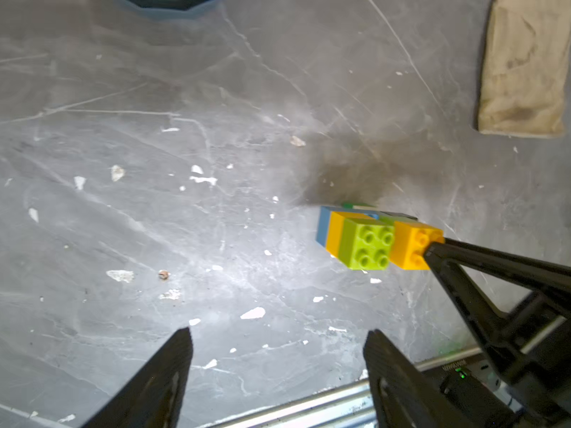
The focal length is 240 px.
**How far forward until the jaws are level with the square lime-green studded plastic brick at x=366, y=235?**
9cm

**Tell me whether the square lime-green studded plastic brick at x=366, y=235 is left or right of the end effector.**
Right

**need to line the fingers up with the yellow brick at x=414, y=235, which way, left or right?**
Right

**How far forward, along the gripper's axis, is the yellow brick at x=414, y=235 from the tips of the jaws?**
9cm

